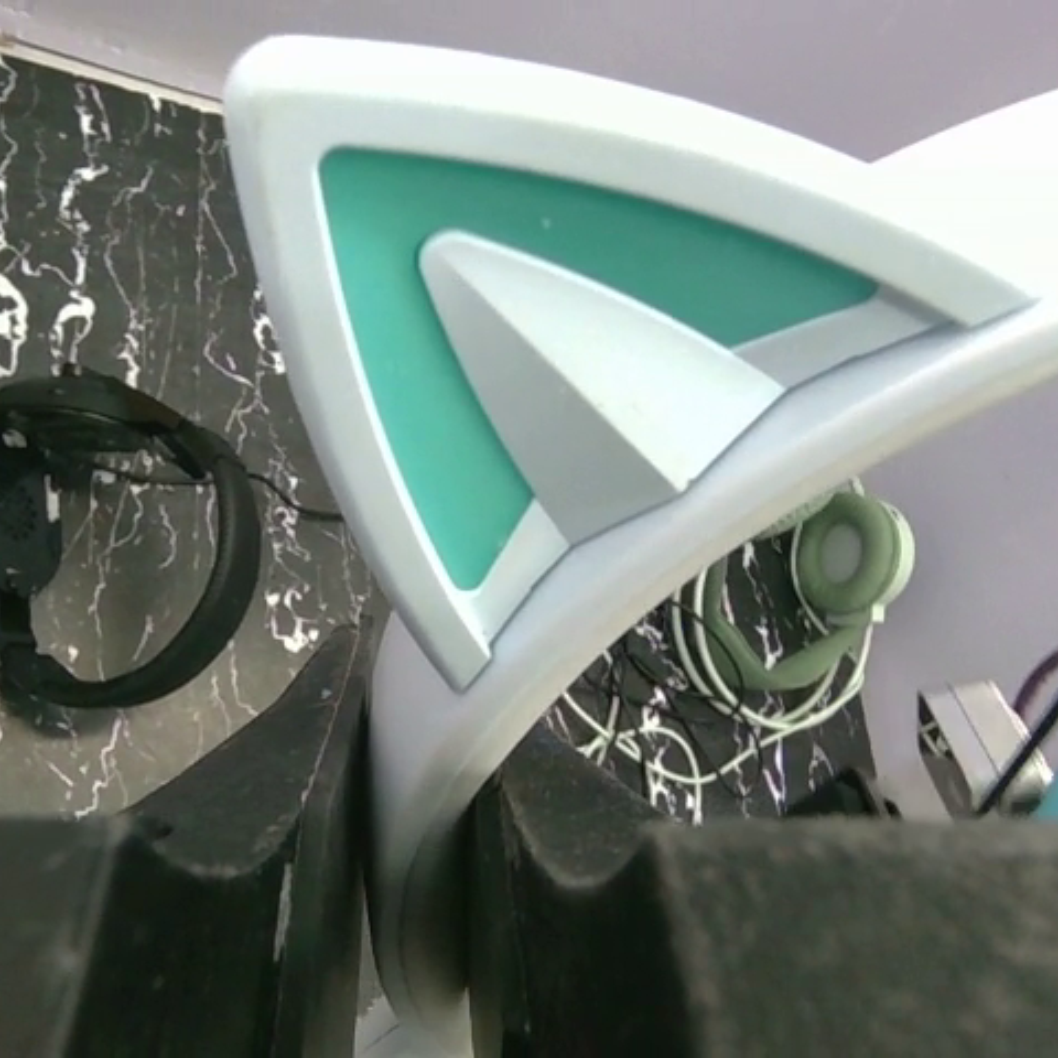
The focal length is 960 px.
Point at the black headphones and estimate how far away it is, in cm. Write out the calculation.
Location: (62, 419)
Edges: (50, 377), (157, 697)
Span in pixels = √((157 - 50)² + (697 - 377)²) = 337 px
Real span ≈ 17.1 cm
Depth = focal length × real span / span in pixels = 960 × 17.1 / 337 = 48.7 cm
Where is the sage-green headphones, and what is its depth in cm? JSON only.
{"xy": [854, 545], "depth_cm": 78.7}
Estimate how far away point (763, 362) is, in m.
0.074
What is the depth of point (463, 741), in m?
0.088
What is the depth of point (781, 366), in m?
0.074
